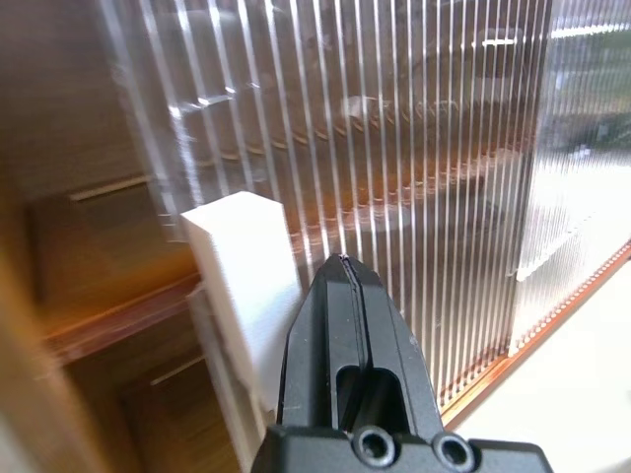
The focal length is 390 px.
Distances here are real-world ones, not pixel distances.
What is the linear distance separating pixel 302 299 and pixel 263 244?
1.7 cm

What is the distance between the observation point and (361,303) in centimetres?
8.1

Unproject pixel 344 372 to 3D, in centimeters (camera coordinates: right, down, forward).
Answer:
(0.5, 2.3, 6.6)

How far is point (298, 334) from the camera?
0.238 ft

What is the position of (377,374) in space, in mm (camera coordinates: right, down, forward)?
(11, 24, 66)

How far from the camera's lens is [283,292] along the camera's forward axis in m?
0.090

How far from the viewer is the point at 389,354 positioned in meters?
0.069

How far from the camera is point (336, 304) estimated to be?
0.078 m

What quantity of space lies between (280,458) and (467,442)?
0.093 feet

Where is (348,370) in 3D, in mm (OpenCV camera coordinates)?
(6, 23, 66)

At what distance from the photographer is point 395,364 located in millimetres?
67

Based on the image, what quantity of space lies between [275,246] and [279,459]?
0.046 meters

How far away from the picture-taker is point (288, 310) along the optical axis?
0.299ft

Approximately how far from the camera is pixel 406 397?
2.47 inches

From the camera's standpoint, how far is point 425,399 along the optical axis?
0.063 metres

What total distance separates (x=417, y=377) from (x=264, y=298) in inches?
1.47
